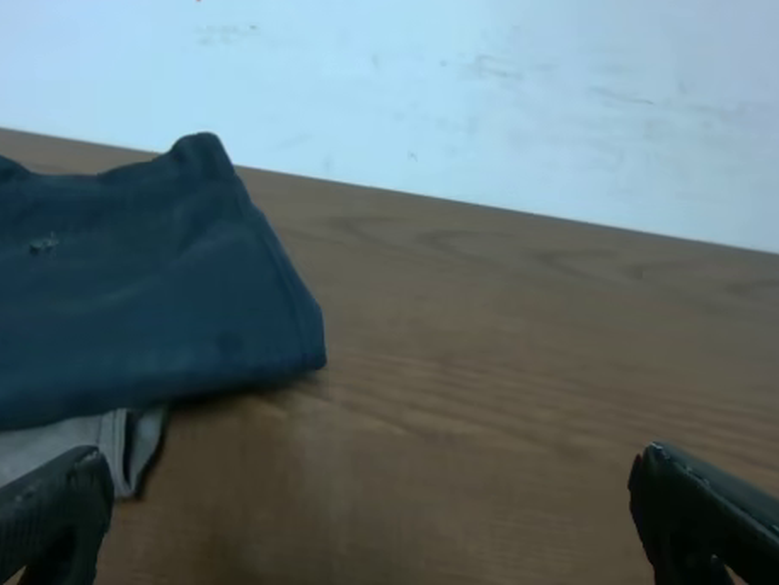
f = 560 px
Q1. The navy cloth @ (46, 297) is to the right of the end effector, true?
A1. No.

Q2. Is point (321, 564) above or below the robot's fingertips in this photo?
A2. Below.

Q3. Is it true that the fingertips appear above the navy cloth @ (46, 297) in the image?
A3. No.

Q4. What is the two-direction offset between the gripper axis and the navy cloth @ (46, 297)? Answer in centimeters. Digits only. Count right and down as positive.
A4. [-16.6, 5.9]

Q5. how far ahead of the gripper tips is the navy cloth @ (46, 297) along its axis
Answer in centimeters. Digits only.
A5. 17.6

